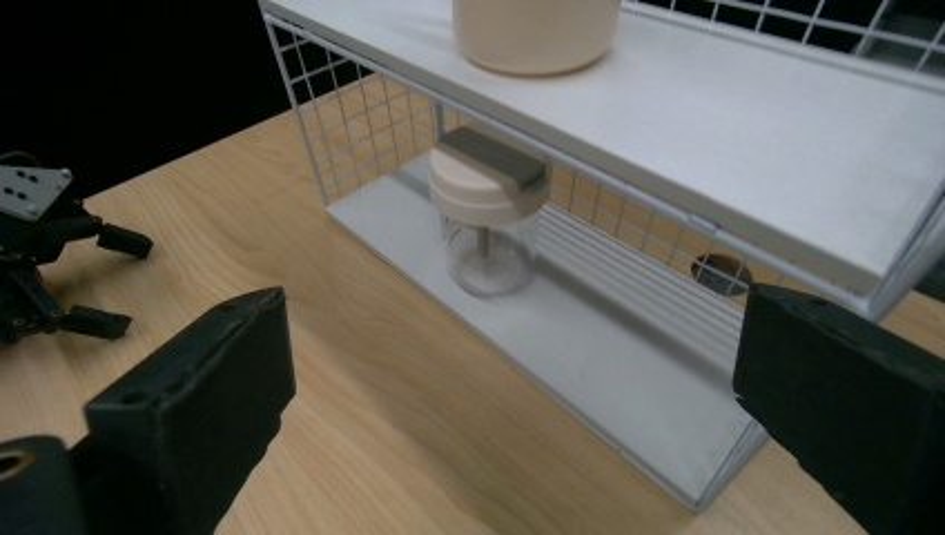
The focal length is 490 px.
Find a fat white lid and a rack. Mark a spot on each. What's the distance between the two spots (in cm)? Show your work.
Fat white lid: at (491, 188), depth ≈ 29.4 cm
Rack: at (743, 148), depth ≈ 18.9 cm
Offset across the image ≈ 9.4 cm
Depth offset = 29.4 − 18.9 = 10.5 cm
Total distance = √(offset across the image² + depth offset²) = √(9.4² + 10.5²) = 14.1 cm
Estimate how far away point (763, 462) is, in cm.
30.3
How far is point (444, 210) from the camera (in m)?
0.32
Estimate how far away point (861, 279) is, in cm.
14.7
